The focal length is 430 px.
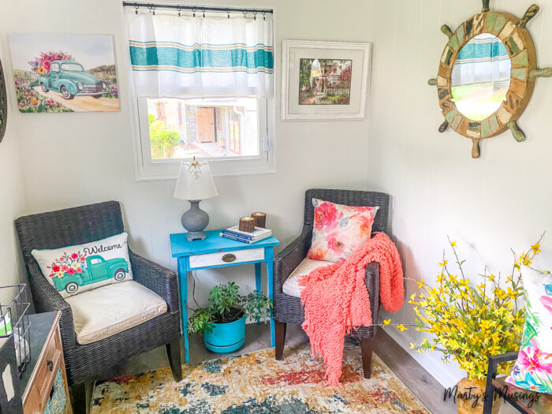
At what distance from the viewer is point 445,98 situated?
2174 mm

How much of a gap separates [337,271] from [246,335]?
2.84 ft

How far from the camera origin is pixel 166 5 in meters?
2.51

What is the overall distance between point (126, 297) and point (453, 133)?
187 cm

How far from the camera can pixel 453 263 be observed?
2.26 meters

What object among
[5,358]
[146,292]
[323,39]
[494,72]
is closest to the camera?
[5,358]

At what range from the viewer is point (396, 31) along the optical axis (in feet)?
8.55

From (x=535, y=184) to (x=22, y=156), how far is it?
2561 mm

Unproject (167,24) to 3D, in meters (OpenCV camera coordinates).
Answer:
(-0.63, -1.07, 2.53)

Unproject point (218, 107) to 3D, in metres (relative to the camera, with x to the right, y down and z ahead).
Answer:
(-0.37, -0.63, 2.76)

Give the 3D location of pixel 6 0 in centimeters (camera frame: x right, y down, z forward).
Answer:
(-139, -106, 223)

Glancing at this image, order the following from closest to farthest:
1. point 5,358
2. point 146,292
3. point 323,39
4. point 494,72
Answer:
point 5,358, point 494,72, point 146,292, point 323,39

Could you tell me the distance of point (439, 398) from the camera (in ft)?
7.27

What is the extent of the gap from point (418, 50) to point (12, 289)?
96.0 inches

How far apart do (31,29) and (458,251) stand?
2538 millimetres

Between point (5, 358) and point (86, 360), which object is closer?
point (5, 358)

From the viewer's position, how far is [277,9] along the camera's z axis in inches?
106

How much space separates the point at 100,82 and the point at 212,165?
81 centimetres

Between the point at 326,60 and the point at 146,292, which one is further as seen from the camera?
the point at 326,60

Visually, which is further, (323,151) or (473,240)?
(323,151)

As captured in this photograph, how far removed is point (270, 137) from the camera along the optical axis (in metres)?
2.88

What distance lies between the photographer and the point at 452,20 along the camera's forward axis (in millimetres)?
2129

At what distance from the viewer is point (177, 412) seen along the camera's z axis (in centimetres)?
212
